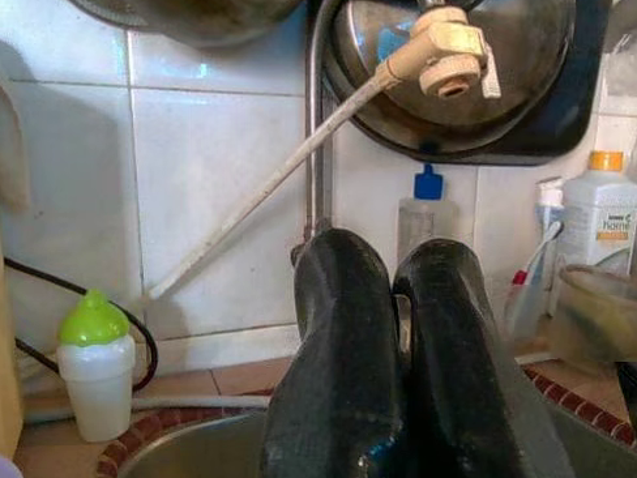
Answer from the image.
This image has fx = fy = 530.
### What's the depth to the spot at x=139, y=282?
49.6cm.

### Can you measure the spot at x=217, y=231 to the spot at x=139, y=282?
8.9cm.

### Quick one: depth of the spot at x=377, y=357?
6.3cm.

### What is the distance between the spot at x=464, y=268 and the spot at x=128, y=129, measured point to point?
44.2cm.

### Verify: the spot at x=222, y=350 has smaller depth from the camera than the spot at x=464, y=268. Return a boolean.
False

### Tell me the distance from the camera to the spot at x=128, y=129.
47.5cm.

